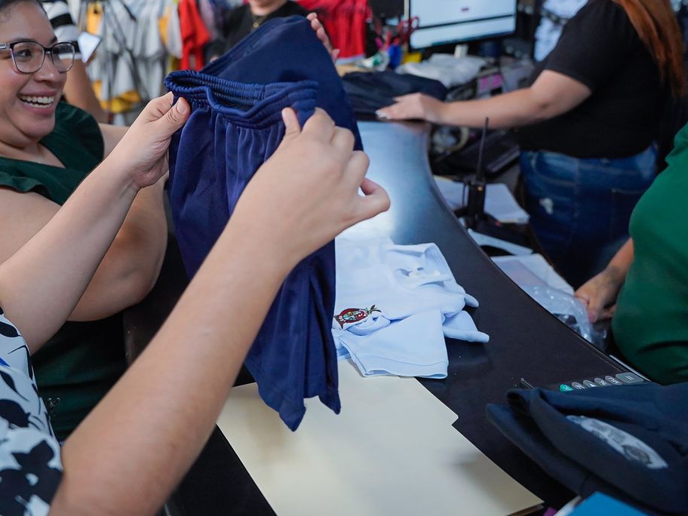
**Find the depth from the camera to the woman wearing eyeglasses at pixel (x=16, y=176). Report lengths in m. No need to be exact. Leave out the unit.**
1.4

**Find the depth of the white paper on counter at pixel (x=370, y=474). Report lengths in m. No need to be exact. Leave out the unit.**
1.0

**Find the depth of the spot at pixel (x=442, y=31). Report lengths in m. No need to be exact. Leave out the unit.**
3.2

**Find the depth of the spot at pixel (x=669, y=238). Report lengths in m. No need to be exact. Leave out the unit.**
1.4

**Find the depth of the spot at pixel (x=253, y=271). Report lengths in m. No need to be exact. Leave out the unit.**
0.8

